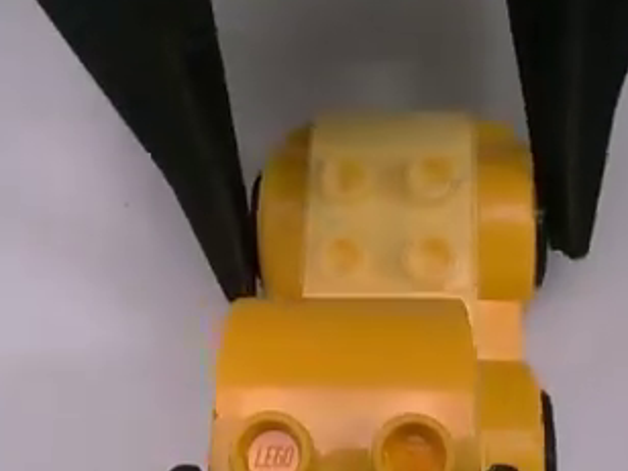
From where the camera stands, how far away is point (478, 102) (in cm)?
19.7

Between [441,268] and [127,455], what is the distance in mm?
86

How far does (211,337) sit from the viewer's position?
0.186 m

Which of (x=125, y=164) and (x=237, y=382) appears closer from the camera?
(x=237, y=382)

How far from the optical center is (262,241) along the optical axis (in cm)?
15.6

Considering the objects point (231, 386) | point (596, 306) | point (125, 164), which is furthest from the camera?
point (125, 164)

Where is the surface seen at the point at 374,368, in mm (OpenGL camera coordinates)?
(7, -16, -95)

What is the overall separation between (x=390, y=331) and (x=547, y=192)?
0.235 feet

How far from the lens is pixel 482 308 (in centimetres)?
14.9

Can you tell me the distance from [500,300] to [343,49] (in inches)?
3.45

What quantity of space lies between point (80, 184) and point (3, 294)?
33 millimetres

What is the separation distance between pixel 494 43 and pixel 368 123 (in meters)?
0.067

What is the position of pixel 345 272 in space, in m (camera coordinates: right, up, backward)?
(0.006, -0.007, -0.143)

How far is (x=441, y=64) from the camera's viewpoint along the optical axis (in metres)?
0.202

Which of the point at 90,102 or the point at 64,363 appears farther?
the point at 90,102

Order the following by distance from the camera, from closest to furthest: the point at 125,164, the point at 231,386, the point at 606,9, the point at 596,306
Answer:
the point at 231,386, the point at 606,9, the point at 596,306, the point at 125,164

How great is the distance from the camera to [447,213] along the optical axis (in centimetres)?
14.4

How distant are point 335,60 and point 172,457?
0.106 m

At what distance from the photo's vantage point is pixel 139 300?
0.192 meters

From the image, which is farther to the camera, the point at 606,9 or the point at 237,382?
the point at 606,9

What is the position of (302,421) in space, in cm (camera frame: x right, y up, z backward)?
(-0.1, -2.1, -9.3)

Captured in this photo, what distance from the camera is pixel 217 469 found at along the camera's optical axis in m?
0.092

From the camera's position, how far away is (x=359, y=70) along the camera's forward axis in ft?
0.671
